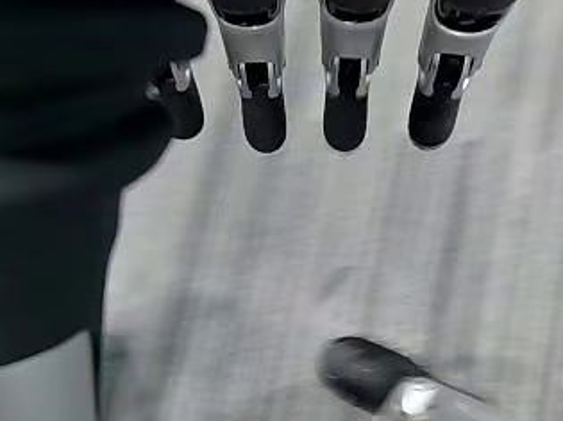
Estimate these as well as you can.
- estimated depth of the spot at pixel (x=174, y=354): 0.569m
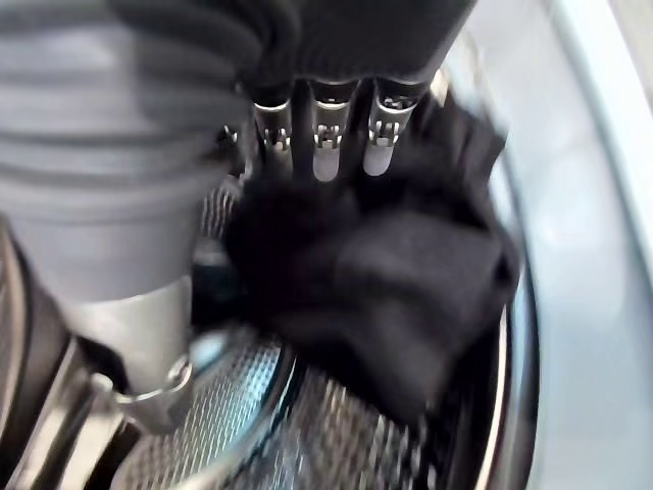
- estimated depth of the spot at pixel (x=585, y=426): 0.142m
